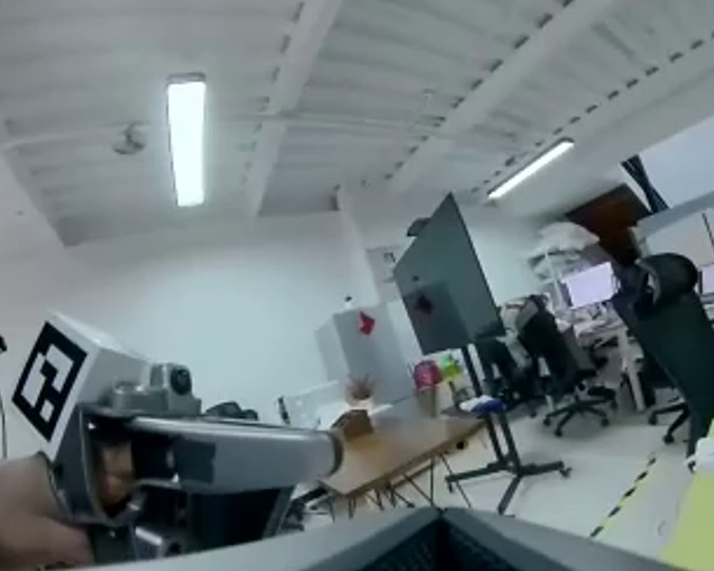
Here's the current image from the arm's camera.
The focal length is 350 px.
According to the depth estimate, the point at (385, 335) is 296 centimetres from the camera.
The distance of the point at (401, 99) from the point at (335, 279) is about 179 centimetres.
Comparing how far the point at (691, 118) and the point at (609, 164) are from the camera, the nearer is the point at (691, 118).
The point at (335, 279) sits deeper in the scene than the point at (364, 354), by 80 centimetres.
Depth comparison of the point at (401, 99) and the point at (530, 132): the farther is the point at (530, 132).
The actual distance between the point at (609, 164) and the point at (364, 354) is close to 375 centimetres.
